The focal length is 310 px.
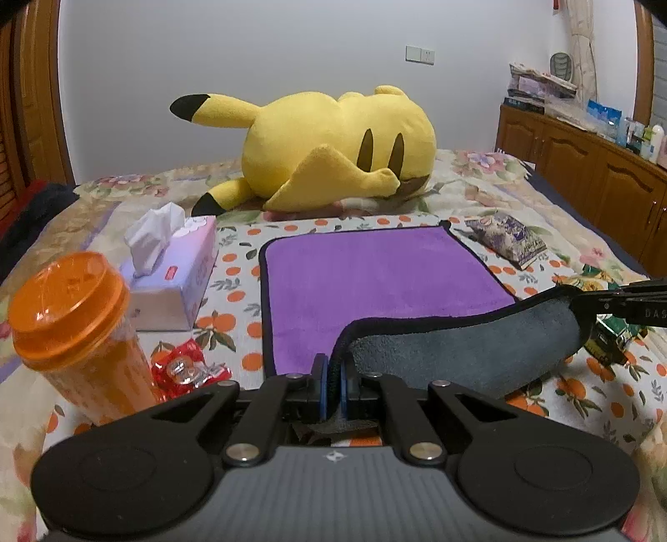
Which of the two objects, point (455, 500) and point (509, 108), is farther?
point (509, 108)

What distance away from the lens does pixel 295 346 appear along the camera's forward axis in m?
0.27

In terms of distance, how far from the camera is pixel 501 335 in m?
0.21

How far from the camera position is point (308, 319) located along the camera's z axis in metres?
0.30

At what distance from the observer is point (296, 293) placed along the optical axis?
332mm

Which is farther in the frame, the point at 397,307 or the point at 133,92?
the point at 133,92

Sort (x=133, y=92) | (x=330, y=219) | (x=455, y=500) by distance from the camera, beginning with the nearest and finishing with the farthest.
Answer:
1. (x=455, y=500)
2. (x=330, y=219)
3. (x=133, y=92)

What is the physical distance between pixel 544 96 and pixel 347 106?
150.5cm

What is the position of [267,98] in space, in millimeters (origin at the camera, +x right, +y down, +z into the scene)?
(-346, -948, 1306)

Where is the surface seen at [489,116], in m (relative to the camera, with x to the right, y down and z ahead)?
(0.953, -1.076, 1.541)

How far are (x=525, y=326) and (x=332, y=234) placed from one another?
29.7 cm

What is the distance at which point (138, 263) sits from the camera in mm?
245

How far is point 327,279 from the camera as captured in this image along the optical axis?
14.00 inches

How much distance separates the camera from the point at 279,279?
0.35 metres

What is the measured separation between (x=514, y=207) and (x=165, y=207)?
0.72 m

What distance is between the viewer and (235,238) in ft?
1.45

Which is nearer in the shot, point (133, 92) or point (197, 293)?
point (197, 293)

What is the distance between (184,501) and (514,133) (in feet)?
6.68

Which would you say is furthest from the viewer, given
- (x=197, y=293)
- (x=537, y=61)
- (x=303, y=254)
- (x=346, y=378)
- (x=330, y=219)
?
(x=537, y=61)

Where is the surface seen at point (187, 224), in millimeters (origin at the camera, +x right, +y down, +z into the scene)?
(-183, -79, 344)

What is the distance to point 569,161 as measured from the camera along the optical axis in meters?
1.11

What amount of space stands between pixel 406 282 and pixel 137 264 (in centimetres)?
28.8

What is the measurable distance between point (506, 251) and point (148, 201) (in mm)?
731
